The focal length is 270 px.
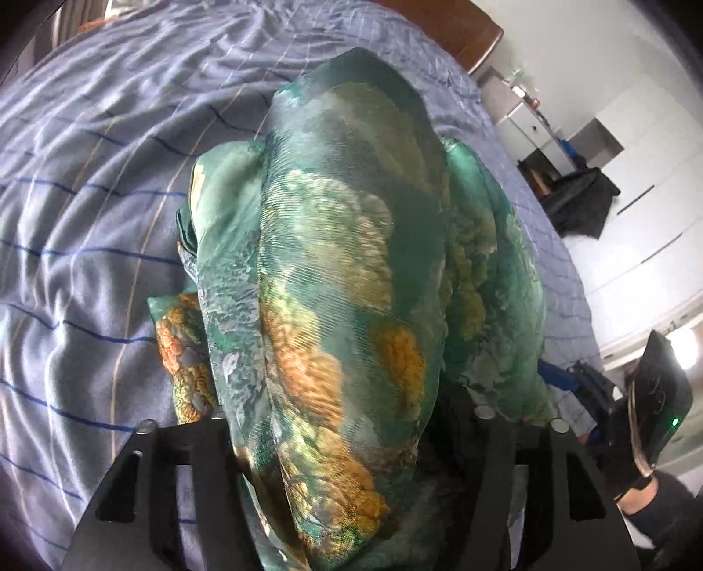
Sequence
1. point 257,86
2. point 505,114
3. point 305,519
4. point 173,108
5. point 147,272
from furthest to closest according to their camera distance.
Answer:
point 505,114
point 257,86
point 173,108
point 147,272
point 305,519

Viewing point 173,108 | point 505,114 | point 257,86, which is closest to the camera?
point 173,108

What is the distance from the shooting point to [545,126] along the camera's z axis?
3.952 ft

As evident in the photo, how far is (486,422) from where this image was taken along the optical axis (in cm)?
6.7

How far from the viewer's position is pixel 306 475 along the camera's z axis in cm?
5.4

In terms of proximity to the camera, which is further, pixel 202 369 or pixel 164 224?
pixel 164 224

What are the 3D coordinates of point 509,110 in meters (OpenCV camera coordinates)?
(0.960, -1.092, 1.152)

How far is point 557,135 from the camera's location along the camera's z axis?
161.4cm

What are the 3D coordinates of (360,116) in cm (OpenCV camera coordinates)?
(0.3, -4.5, 6.0)

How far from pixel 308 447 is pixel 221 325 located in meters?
0.05

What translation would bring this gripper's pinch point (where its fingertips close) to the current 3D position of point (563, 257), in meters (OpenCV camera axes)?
(0.540, -0.118, 0.393)

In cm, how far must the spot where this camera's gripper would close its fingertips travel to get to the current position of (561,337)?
36.8

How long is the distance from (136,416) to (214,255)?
90mm

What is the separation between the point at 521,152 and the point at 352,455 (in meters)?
2.03

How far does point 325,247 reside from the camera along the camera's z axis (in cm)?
5.8

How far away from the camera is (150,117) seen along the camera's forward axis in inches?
5.55

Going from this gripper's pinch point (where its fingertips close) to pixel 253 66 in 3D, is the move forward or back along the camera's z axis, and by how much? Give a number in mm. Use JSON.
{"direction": "forward", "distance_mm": 139}

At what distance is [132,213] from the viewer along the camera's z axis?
4.79 inches

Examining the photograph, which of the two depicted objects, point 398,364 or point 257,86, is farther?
point 257,86

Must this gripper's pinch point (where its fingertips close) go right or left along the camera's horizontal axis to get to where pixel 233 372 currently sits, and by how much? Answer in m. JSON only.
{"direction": "left", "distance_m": 0.037}

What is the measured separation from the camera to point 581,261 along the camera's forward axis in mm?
1636

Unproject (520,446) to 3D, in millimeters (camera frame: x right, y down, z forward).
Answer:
(51, 46, 59)

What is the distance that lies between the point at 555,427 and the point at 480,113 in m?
1.29

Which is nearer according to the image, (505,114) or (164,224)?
(164,224)

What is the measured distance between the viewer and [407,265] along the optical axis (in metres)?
0.06

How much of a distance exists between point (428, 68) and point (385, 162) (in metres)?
1.26

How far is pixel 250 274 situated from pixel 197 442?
56 mm
